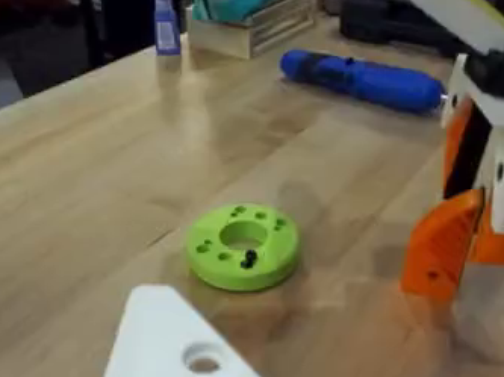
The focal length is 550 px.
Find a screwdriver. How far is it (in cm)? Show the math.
Position in the image: (367, 81)
Edge pixels: (356, 99), (364, 61)
Size in pixels = √((364 - 356)² + (99 - 61)²) = 39 px
Physical size ≈ 4.6 cm
Distance = focal length · physical size / size in pixels = 550 · 4.6 / 39 = 64.9 cm
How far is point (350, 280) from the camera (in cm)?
42.2
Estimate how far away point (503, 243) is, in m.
0.314
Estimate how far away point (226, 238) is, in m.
0.443
